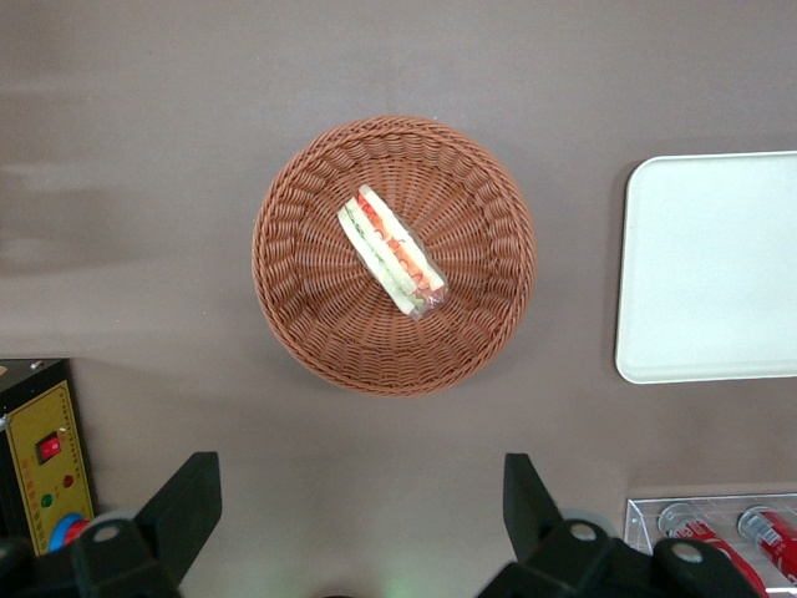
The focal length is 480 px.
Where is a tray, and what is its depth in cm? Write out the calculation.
Position in the image: (710, 269)
Endpoints: (706, 155), (706, 380)
Apparent span = 380 − 155 = 225 px
Real span ≈ 26.7 cm
Distance from the camera = focal length × real span ÷ apparent span = 480 × 26.7 ÷ 225 = 57.0 cm
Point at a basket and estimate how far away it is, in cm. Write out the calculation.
Position in the image: (299, 313)
Endpoints: (288, 349), (499, 164)
Apparent span = √((499 − 288)² + (349 − 164)²) = 281 px
Real span ≈ 28.9 cm
Distance from the camera = focal length × real span ÷ apparent span = 480 × 28.9 ÷ 281 = 49.4 cm
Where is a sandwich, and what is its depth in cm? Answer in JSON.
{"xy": [395, 251], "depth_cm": 45.4}
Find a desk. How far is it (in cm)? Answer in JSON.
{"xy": [150, 151], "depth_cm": 52.1}
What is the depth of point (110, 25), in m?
0.49
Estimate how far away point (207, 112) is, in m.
0.51
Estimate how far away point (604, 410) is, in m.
0.60
